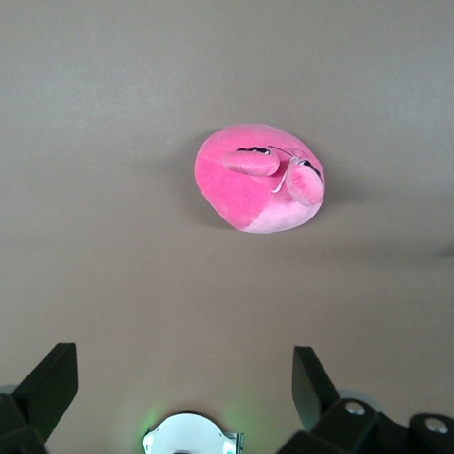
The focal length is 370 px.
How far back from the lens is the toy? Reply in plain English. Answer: The camera depth at the toy is 42.7cm.
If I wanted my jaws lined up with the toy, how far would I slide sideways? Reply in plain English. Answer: Seen from the wrist camera, the toy is offset from the fingertips by 7.1cm right.
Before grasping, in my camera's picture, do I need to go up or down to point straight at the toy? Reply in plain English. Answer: To be aimed dead at the toy, I should move in my camera view up.
